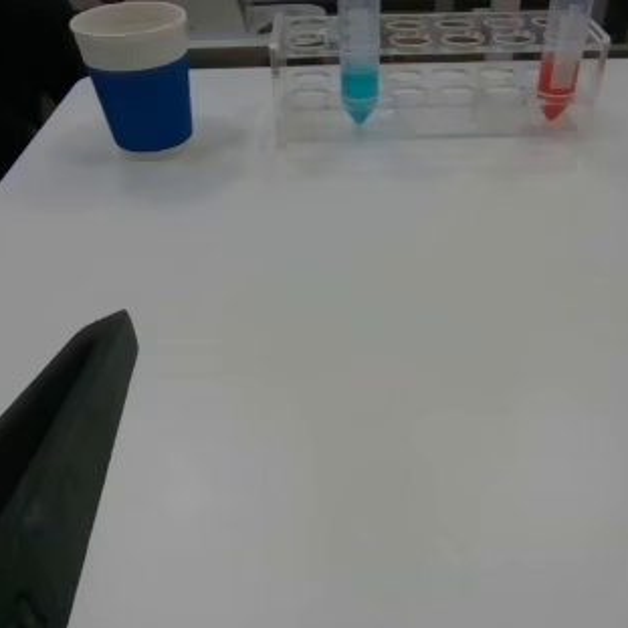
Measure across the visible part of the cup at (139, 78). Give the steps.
Actual span ≈ 6.4 cm
Edges: (94, 81), (189, 75)
Span in the image = √((189 − 94)² + (81 − 75)²) = 95 px
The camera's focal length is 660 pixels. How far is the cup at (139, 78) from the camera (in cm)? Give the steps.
Distance = focal length × actual span / span in the image = 660 × 6.4 / 95 = 44.5 cm
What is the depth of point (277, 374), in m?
0.317
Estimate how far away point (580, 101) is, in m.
0.519
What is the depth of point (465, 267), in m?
0.378
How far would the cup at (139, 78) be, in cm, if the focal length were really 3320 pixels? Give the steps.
Distance = focal length × actual span / span in the image = 3320 × 6.4 / 95 = 223.7 cm
